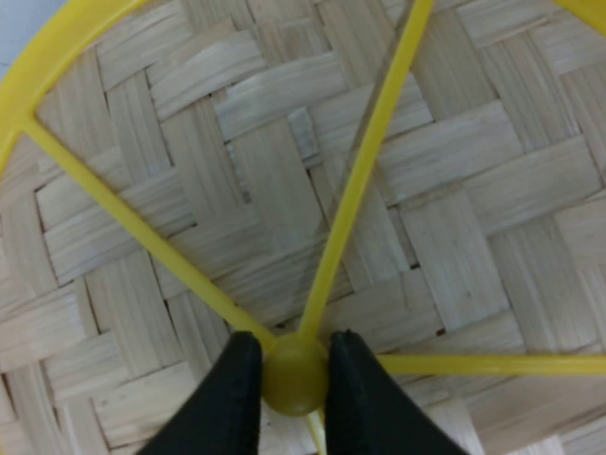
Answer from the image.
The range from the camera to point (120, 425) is 0.126 m.
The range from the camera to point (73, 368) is 0.130 m.
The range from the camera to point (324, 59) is 0.122 m.
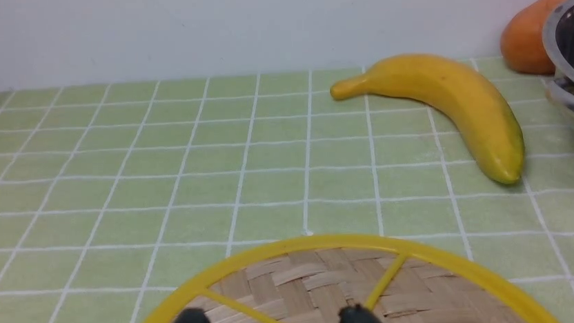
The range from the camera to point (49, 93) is 0.577 m.
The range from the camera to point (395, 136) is 0.463 m.
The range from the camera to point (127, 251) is 0.385 m.
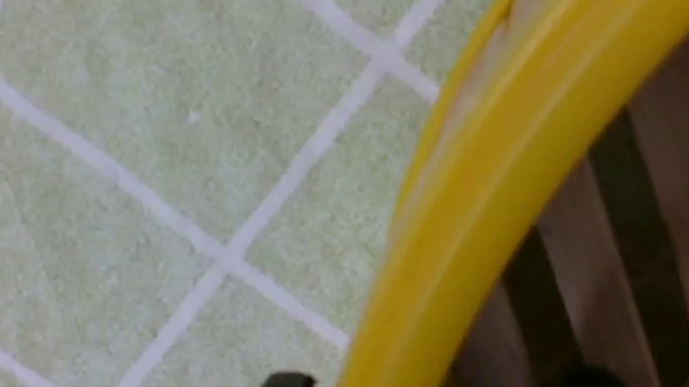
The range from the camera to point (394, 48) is 0.130 m.
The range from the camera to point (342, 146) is 0.137 m.
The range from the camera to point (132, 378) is 0.157 m.
